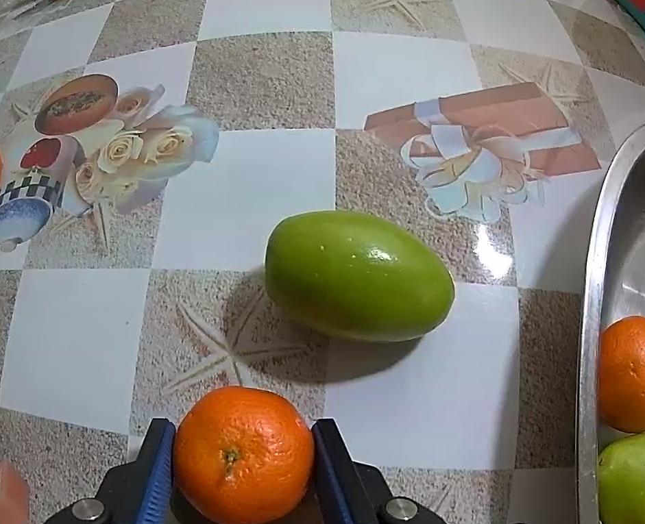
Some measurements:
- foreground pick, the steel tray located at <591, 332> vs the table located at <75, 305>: the steel tray
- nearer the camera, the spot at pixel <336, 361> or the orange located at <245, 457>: the orange located at <245, 457>
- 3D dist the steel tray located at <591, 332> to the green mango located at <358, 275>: 6.8 cm
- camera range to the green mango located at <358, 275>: 10.6 cm
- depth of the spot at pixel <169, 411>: 12.6 cm
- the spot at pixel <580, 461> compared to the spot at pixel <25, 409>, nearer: the spot at pixel <580, 461>
